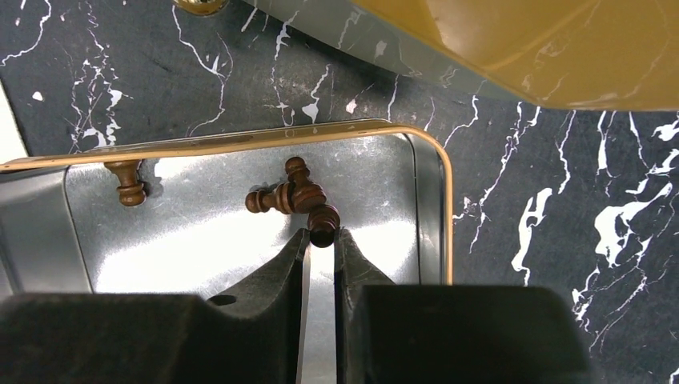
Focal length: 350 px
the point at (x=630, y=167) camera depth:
19.9cm
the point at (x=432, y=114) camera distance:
18.4cm
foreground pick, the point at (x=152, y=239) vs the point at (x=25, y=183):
The point at (x=25, y=183)
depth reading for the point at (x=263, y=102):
17.7cm
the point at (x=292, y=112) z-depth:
17.9cm
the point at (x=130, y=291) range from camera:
19.1cm
